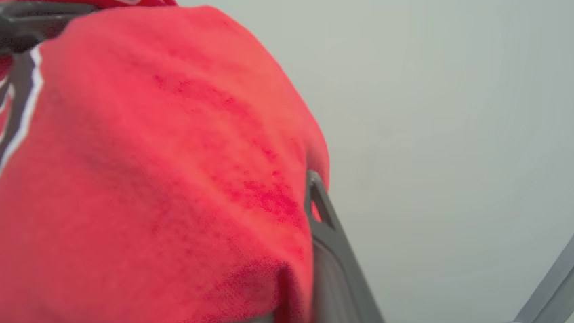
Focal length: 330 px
**Question:** farther from camera: point column 480, row 31 or point column 432, row 153?
(A) point column 480, row 31 (B) point column 432, row 153
**Answer:** B

**Question:** farther from camera: point column 381, row 276 or point column 559, row 59?
(A) point column 381, row 276 (B) point column 559, row 59
**Answer:** A

**Question:** How far off is point column 468, row 156 from whoever took this picture?
(A) 772 mm (B) 546 mm
**Answer:** B

**Question:** Would you say point column 503, row 249 lies more than 300 mm from where the camera is?
(A) Yes (B) No
**Answer:** A

**Question:** Estimate depth: point column 490, row 286.
(A) 1113 mm (B) 3825 mm (C) 601 mm (D) 2064 mm
**Answer:** C

**Question:** Between point column 381, row 276 and point column 503, row 249, how far is it?
(A) 138 mm (B) 220 mm
**Answer:** B

**Question:** How far is it from point column 559, row 59 over to point column 432, row 153?
(A) 106 mm (B) 219 mm
**Answer:** B

**Question:** Tell me the distance between point column 490, row 286 and point column 468, row 156.
(A) 248 mm (B) 126 mm
**Answer:** A

